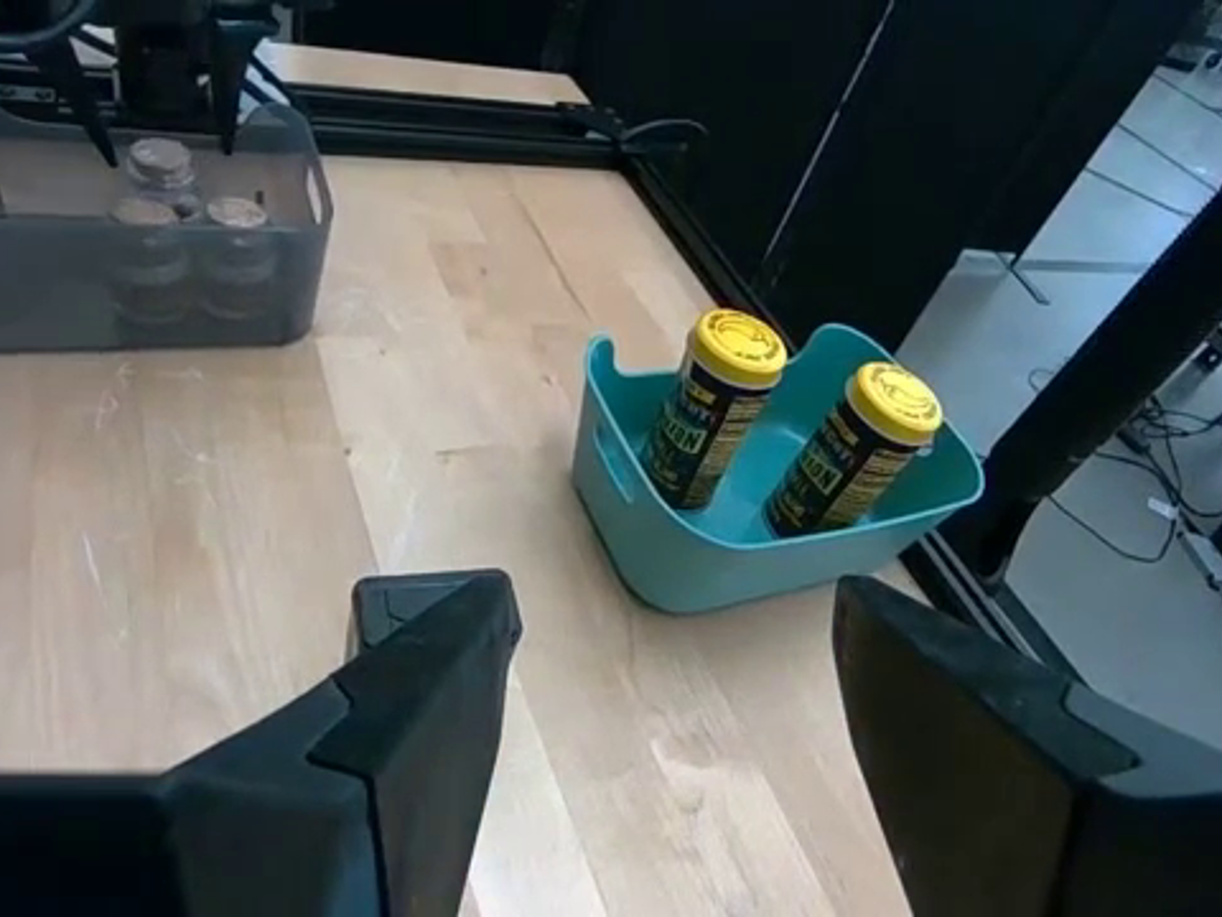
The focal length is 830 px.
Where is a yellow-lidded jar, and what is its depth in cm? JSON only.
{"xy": [731, 365], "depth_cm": 39.4}
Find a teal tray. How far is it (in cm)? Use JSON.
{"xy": [703, 559], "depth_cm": 37.0}
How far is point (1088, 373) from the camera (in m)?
1.44
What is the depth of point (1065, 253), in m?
3.16
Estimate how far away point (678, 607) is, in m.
0.41
